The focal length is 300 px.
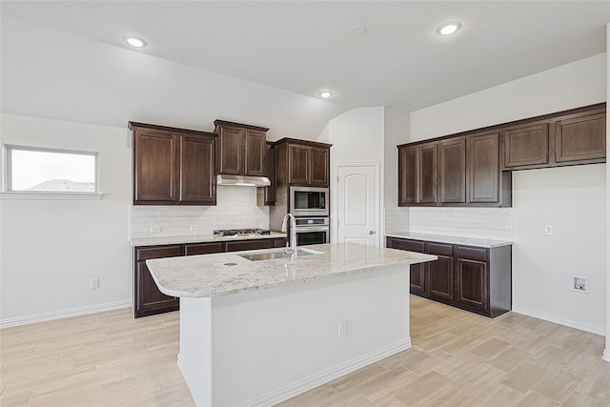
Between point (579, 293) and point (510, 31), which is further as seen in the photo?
point (579, 293)

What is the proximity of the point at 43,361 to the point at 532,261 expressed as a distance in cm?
537

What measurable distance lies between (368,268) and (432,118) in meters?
3.65

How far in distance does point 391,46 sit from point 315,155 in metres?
2.27

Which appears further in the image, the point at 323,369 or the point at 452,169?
the point at 452,169

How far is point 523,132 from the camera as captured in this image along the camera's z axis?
142 inches

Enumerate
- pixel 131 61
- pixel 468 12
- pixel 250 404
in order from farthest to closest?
pixel 131 61
pixel 468 12
pixel 250 404

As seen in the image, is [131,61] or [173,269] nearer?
[173,269]

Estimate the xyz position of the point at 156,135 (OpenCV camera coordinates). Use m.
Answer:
(-1.99, -0.91, 4.07)

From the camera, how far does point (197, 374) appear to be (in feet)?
7.00

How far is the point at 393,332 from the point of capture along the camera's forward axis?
9.45 ft

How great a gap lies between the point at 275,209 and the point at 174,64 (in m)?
2.56

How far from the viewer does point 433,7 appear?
2451 millimetres

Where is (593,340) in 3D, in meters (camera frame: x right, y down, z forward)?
(2.95, 1.40, 3.10)

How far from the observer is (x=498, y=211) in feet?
13.6

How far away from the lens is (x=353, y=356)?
2584 mm

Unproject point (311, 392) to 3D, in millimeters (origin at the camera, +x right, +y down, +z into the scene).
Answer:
(46, 1414, 2273)

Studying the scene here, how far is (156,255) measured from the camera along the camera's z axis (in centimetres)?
386

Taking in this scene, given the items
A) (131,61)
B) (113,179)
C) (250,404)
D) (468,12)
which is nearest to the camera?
(250,404)

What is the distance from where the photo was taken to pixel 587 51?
3215 millimetres

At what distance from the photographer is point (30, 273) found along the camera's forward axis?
12.0 feet

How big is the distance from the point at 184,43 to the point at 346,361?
3.34 m

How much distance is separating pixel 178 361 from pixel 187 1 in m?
2.98
